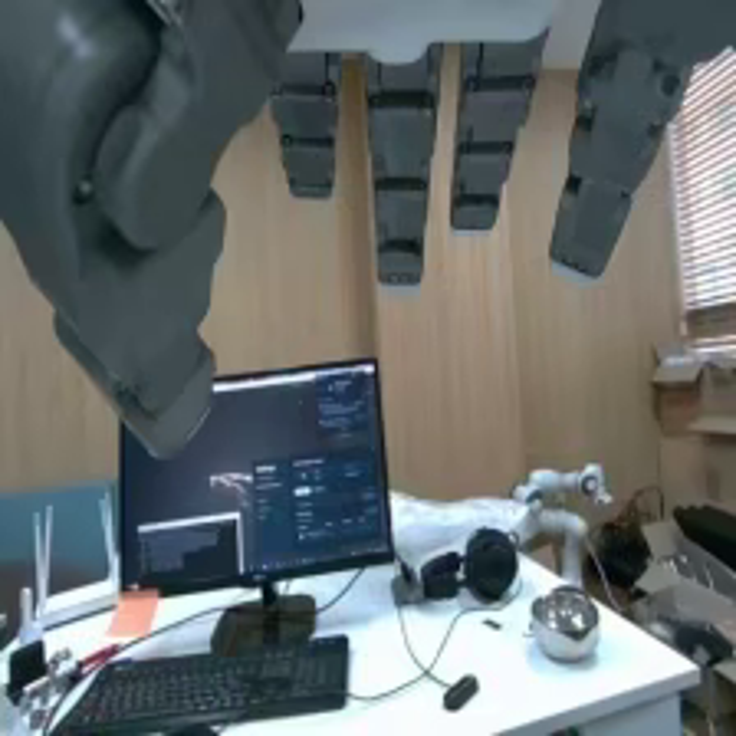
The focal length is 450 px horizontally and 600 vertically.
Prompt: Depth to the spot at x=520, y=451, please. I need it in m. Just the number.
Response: 2.72

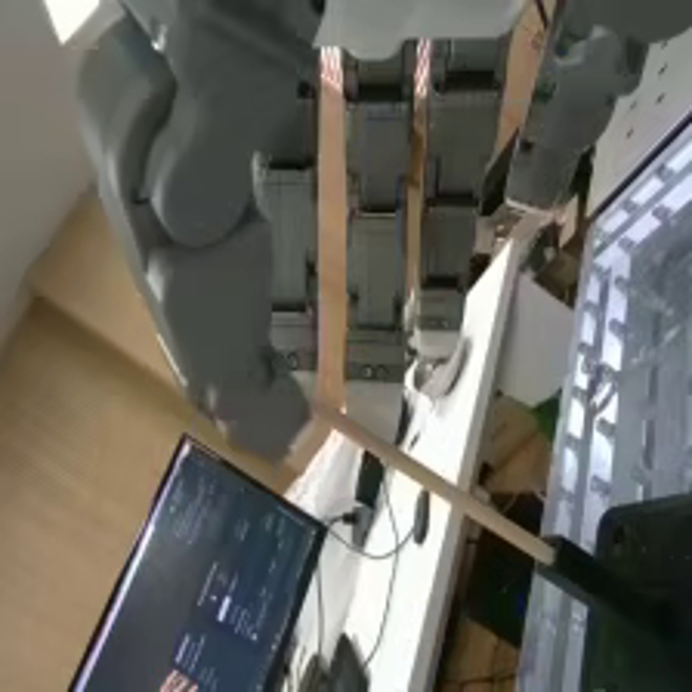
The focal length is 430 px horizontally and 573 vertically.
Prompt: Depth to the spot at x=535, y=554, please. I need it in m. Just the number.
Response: 0.15

